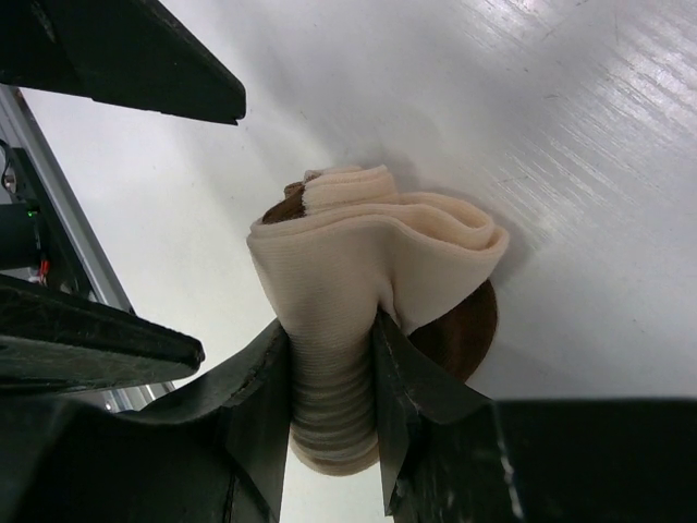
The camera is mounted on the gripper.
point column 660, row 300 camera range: 102 millimetres.
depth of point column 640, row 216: 102 millimetres.
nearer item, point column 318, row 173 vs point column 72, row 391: Point column 72, row 391.
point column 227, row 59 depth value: 185 millimetres.
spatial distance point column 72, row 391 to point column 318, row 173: 88 millimetres.
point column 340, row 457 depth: 126 millimetres.
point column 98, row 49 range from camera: 121 millimetres.
